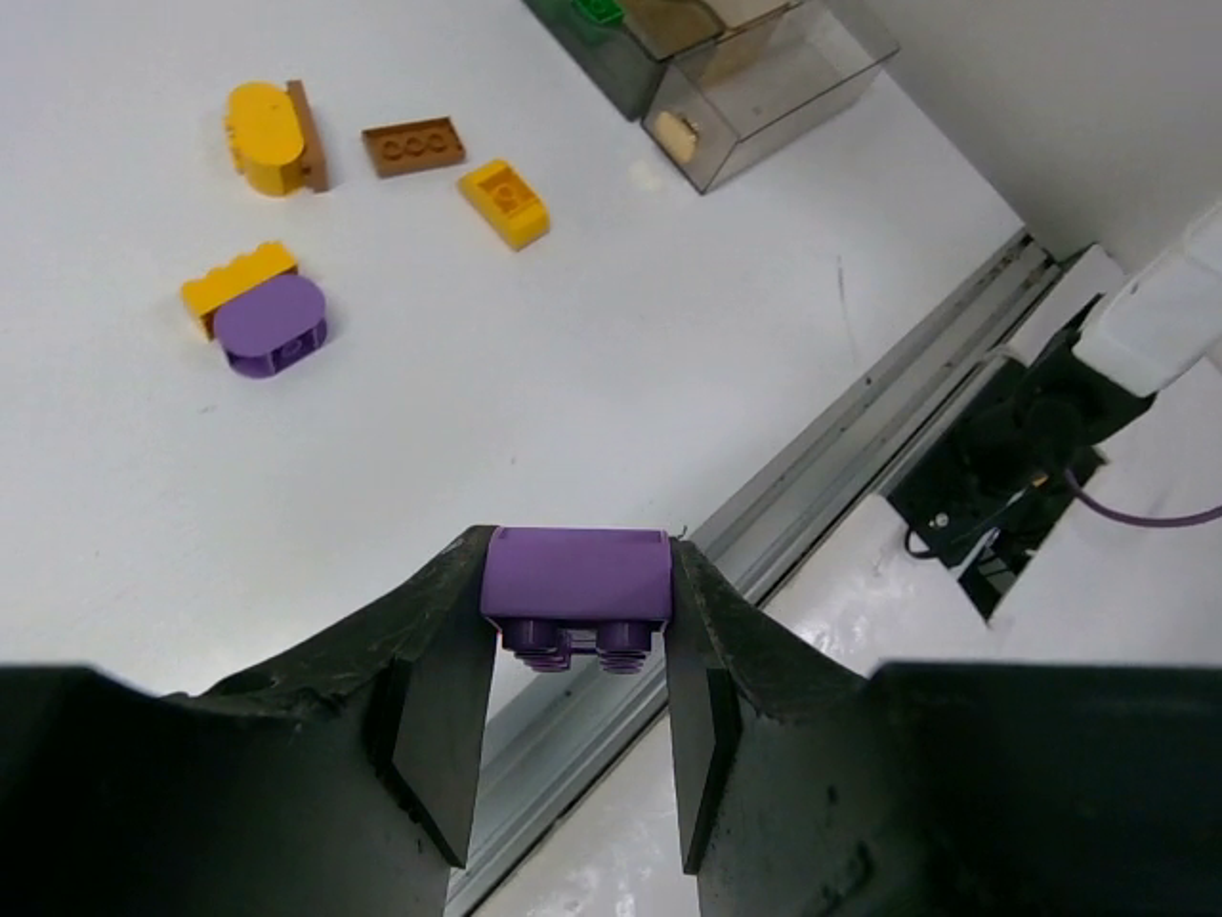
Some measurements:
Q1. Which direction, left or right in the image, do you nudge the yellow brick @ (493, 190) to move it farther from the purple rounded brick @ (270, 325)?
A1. right

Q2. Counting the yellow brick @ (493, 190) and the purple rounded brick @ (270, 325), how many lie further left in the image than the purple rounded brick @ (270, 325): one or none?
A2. none

